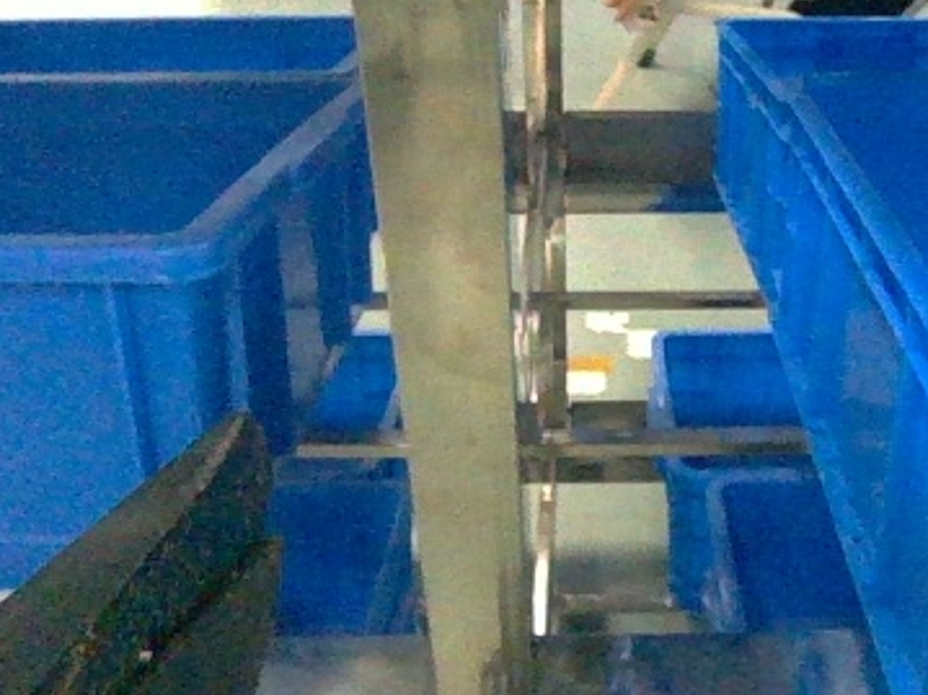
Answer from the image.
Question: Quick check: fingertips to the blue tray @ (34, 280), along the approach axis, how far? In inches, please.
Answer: 10.5 inches in the pointing direction.

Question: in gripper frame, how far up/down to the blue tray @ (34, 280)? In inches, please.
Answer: The gripper should go 6.3 inches down.

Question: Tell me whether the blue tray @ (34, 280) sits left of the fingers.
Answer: yes

